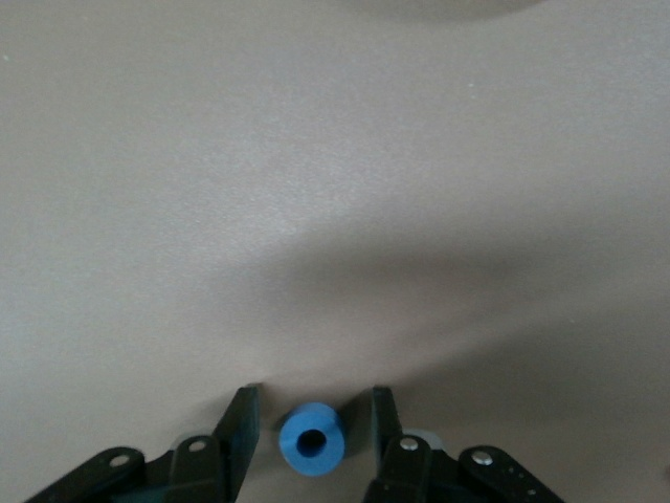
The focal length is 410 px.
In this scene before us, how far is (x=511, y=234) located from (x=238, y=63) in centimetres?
11.8

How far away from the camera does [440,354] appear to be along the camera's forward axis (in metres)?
0.151

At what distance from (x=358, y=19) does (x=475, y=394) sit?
0.473 feet

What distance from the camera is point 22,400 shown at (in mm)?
163

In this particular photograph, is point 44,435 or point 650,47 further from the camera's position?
point 44,435

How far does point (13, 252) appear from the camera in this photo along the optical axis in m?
0.159

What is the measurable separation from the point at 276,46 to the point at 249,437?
14.4 cm

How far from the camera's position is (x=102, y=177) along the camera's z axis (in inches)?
6.10

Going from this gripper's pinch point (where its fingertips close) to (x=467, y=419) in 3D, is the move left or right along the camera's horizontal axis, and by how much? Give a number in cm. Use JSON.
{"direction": "right", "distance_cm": 5.9}

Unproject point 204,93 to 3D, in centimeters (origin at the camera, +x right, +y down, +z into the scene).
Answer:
(-5.0, -6.1, 15.0)

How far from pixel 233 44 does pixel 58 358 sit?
14.0cm

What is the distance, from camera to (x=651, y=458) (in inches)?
5.86

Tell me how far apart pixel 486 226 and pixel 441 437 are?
81mm

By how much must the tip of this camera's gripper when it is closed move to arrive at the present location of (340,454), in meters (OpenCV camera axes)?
(0.011, 0.011, -0.016)

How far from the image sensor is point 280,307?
0.154 meters

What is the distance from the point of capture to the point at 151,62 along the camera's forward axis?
0.495 ft

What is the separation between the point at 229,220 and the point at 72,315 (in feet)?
0.244

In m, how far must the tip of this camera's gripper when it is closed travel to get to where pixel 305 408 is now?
0.013

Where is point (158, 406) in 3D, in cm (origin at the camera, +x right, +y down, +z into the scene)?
(-7.1, 5.9, 15.9)

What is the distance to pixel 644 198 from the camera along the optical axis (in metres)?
0.143

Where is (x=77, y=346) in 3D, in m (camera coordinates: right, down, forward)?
(-0.103, 0.036, 0.160)

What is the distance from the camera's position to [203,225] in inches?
6.05
